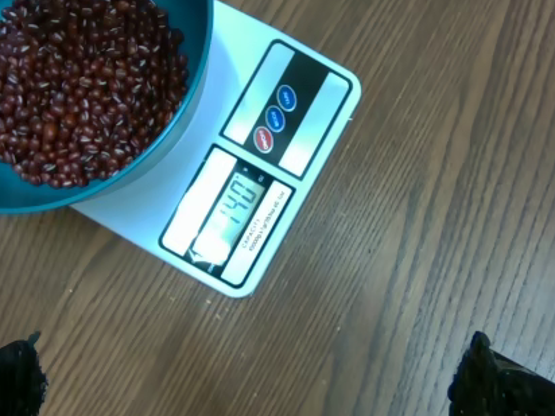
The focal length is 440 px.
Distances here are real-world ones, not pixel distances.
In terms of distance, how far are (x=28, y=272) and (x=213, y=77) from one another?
0.166 m

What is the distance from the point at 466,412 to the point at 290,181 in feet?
0.566

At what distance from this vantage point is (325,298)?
262mm

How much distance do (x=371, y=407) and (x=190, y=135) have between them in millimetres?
190

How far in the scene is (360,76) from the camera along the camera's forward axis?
0.278m

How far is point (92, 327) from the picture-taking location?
260 mm

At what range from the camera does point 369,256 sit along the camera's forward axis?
265 millimetres

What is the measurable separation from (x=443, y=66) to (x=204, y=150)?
0.520 ft

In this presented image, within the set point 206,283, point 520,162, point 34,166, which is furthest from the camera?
point 520,162

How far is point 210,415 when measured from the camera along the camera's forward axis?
0.253 m

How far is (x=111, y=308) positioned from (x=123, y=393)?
0.167 feet

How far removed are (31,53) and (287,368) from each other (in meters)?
0.223

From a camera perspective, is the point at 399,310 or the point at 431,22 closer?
the point at 399,310

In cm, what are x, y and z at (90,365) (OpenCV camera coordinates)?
(-11.3, 9.5, 25.7)

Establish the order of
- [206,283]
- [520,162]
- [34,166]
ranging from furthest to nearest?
1. [520,162]
2. [206,283]
3. [34,166]

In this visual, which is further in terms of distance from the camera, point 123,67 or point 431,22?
point 431,22

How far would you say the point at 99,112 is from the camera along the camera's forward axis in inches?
8.64

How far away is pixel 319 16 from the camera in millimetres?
283

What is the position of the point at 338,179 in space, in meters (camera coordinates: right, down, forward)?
(0.037, -0.017, 0.270)

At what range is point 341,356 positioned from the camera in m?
0.258

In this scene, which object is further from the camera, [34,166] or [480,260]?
[480,260]

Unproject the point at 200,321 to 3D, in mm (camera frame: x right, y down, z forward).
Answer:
(-47, 68, 260)

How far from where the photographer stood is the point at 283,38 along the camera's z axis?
263 mm
